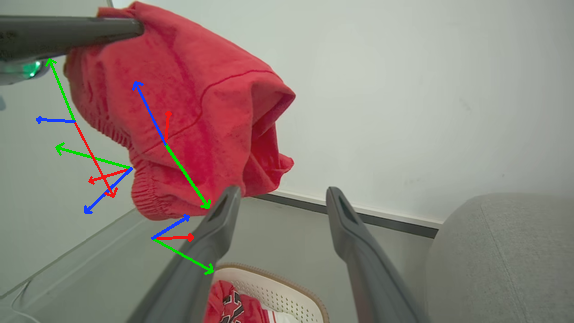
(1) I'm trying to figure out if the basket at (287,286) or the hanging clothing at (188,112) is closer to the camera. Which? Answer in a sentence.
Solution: I'd say the hanging clothing.
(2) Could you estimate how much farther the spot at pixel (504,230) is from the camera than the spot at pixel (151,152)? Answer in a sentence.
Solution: The gap is 6.1 in.
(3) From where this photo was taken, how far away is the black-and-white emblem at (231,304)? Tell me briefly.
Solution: Somewhere near 18.4 in.
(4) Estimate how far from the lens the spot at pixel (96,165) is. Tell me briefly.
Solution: Maybe 28.0 in.
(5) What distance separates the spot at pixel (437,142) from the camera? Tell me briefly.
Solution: 23.0 in.
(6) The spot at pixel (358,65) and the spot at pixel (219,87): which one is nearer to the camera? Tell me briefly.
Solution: Should be the spot at pixel (219,87).
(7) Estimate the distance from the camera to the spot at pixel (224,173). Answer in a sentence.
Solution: It's roughly 5.9 in from the lens.
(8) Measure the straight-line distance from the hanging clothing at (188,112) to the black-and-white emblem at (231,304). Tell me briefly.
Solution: Looks like 17.8 in.
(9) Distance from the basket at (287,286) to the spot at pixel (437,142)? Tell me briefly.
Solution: roughly 21.1 in
